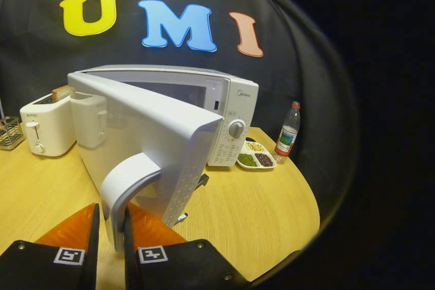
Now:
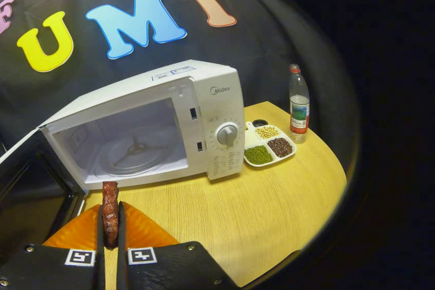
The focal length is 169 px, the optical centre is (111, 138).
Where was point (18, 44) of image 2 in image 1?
[61, 4]
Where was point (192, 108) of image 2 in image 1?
[217, 100]
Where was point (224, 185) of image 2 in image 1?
[217, 173]
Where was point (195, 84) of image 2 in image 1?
[229, 83]
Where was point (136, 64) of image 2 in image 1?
[162, 58]
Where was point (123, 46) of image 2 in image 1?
[159, 39]
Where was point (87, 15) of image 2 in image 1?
[140, 3]
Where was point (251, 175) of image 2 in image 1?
[239, 172]
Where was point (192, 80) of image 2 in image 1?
[228, 80]
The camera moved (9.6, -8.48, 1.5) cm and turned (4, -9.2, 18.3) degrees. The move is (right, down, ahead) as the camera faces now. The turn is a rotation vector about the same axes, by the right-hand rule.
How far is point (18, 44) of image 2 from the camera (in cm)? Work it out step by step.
In image 1: (61, 4)
Lens distortion: too large to triangulate
Estimated depth ≈ 66.3 cm
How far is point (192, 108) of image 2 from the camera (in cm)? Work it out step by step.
In image 1: (217, 100)
Lens distortion: too large to triangulate
Estimated depth ≈ 24.6 cm
